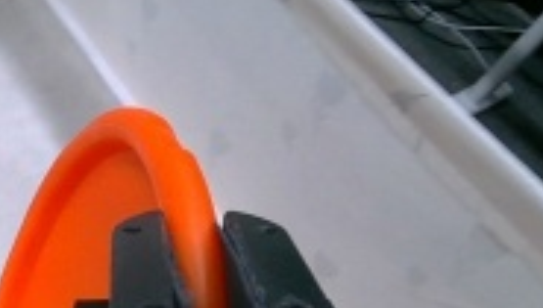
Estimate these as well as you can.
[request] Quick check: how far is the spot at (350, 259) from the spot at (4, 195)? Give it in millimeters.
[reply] about 212 mm
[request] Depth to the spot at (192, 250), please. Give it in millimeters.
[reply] about 99 mm
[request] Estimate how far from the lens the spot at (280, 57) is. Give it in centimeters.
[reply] about 35 cm
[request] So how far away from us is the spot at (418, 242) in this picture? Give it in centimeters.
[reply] about 33 cm
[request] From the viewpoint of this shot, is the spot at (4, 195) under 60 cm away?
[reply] yep
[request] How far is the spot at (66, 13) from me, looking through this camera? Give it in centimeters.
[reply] about 48 cm
